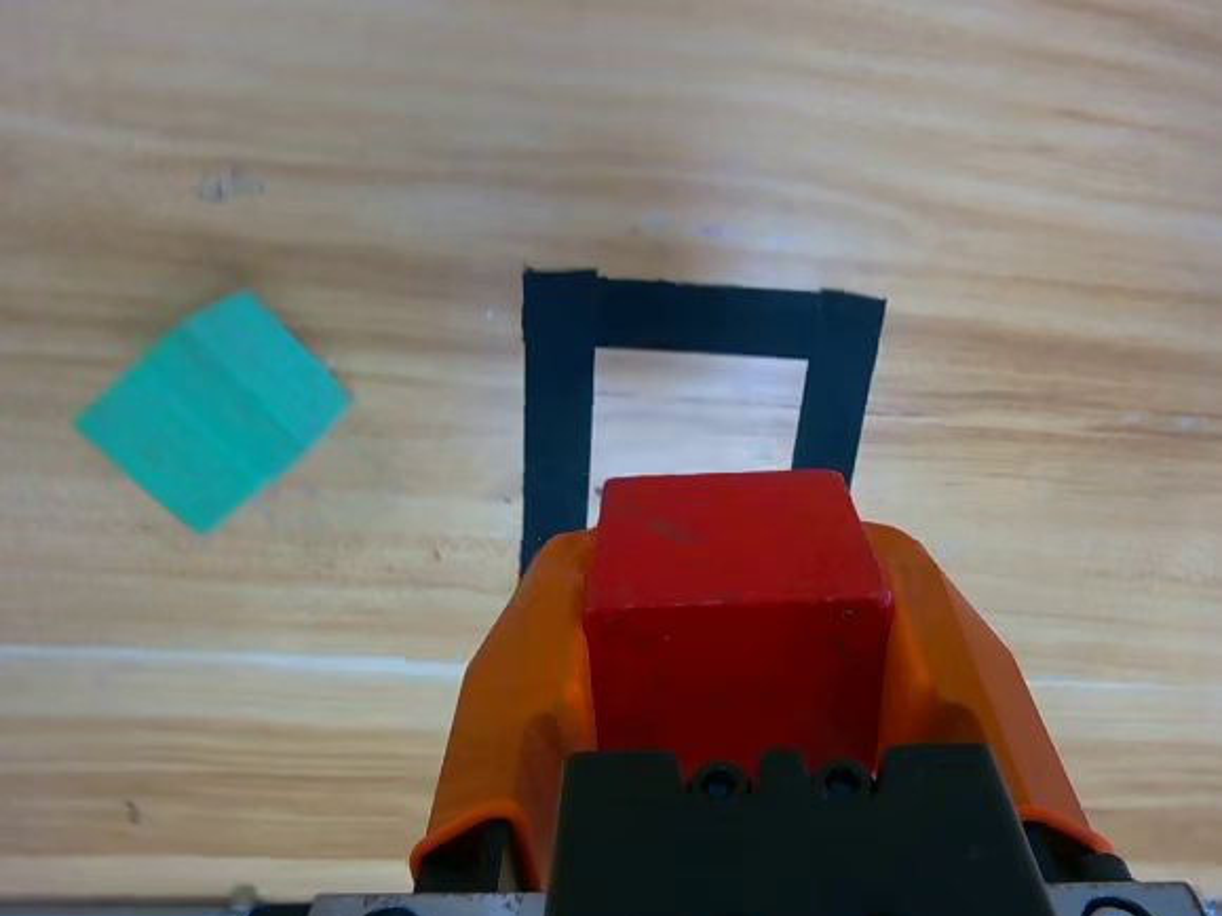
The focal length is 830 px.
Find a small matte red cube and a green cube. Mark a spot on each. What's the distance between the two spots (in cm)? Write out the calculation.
Small matte red cube: at (739, 592), depth ≈ 10.8 cm
Green cube: at (222, 406), depth ≈ 19.6 cm
Gap across the image ≈ 12.1 cm
Depth gap = 19.6 - 10.8 = 8.8 cm
Distance = sqrt(gap across the image^2 + depth gap^2) = sqrt(12.1^2 + 8.8^2) = 15.0 cm
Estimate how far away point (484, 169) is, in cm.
21.6
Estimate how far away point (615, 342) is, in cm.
23.7
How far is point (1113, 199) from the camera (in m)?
0.230
